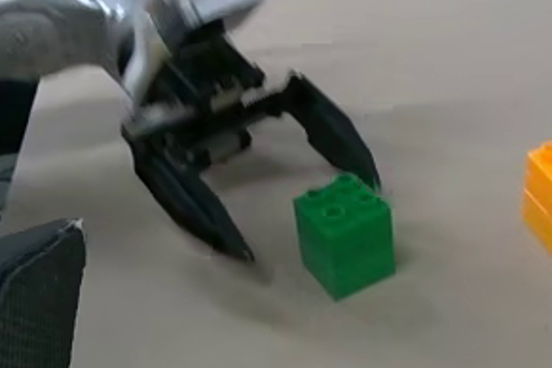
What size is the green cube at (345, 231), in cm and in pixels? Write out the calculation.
Actual size ~ 4.5 cm
Opposite edges: (325, 188), (369, 283)
Size in pixels = sqrt((369 - 325)**2 + (283 - 188)**2) = 105 px
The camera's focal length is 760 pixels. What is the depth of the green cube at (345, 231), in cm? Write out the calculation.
Depth = focal length * actual size / size in pixels = 760 * 4.5 / 105 = 32.6 cm
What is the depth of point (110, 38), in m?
0.37
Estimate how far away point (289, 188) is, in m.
0.39
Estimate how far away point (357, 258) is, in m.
0.32
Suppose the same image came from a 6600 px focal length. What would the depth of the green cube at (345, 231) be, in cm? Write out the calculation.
Depth = focal length * actual size / size in pixels = 6600 * 4.5 / 105 = 282.9 cm
